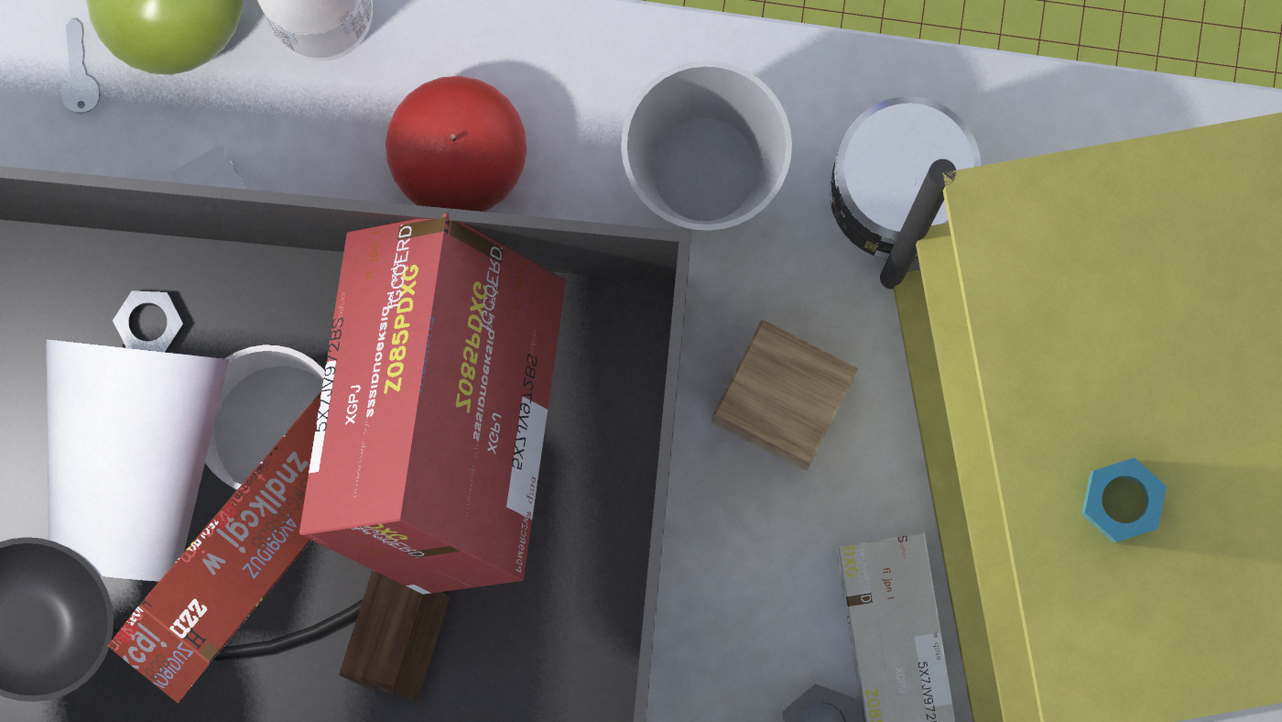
What's the range from the camera to the nut seen at (x=142, y=301)? Roughly is fine. Answer in a sentence.
It's 2.7 m away.
Please compute the straight-line distance between the can seen at (x=893, y=167) and the box seen at (x=223, y=569). Roughly is fine. Tell me briefly.
Around 0.4 m, point to point.
How far into the scene is point (x=974, y=611), counting from the camera? Roughly is fine. Tell me briefly.
Around 2.7 m.
Can you tell how far the can seen at (x=893, y=167) is from the camera? Roughly is fine. Tell me briefly.
Estimated at 2.6 m.
Give the depth of the box seen at (x=223, y=569) relative to the camera. Roughly is fine. Tell me briefly.
Close to 2.5 m.
